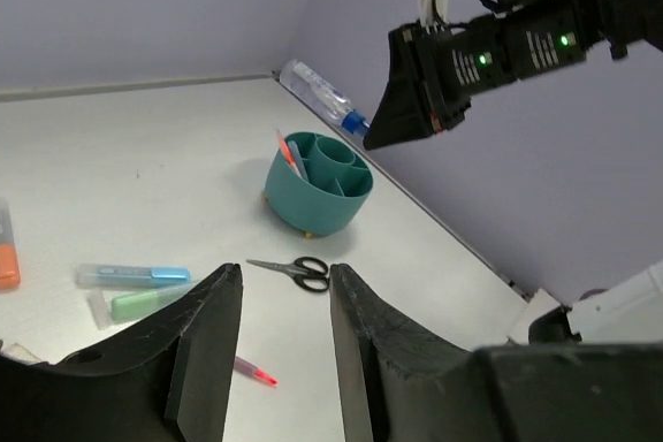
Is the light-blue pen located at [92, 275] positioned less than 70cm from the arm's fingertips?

yes

